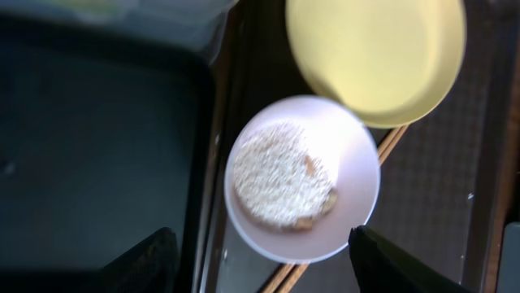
- On which side, left or right, of the fingers is the black tray at (107, 94)?
Options: right | left
- left
- How much reach is still needed along the approach axis to get level with the black tray at (107, 94)?
Options: 23.4cm | 83.1cm | 44.1cm | 12.4cm
- 12.4cm
- What vertical jog, in the gripper frame, puts the fingertips in line with the black tray at (107, 94)?
Options: 2.0cm up | 2.0cm down
- 2.0cm up
